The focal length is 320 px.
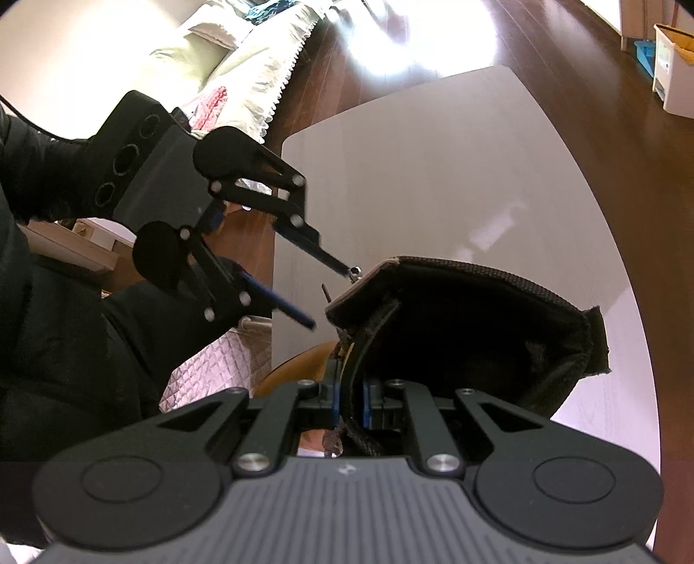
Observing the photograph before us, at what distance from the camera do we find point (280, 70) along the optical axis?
1555mm

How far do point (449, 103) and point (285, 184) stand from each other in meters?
0.332

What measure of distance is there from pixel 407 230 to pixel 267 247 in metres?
1.112

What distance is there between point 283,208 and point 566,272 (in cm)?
27.8

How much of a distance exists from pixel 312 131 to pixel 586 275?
1.548 ft

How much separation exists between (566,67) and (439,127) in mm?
1376

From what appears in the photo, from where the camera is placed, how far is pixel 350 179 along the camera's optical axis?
430 millimetres

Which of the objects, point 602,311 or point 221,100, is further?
point 221,100

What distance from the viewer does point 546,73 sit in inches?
40.15

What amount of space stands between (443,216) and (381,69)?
1.690m

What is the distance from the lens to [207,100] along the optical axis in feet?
4.098

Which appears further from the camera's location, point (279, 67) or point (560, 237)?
point (279, 67)

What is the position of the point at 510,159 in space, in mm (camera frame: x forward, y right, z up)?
(333, 199, 165)

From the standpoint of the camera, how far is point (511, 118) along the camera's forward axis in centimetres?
34.5

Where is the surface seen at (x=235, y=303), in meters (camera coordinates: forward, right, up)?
(0.215, -0.077, -0.005)

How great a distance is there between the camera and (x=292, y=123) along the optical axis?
169.9 cm

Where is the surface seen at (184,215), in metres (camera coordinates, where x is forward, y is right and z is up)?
(0.197, -0.111, 0.055)

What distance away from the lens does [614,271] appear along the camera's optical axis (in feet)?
0.814

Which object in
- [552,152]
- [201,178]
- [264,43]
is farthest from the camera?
[264,43]

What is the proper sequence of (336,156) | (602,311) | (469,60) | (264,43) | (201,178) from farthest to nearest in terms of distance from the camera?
(264,43) → (469,60) → (336,156) → (602,311) → (201,178)

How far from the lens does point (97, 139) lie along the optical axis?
5.34 inches

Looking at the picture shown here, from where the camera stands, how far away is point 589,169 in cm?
85.0

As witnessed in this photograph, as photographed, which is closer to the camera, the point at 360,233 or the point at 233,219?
the point at 360,233
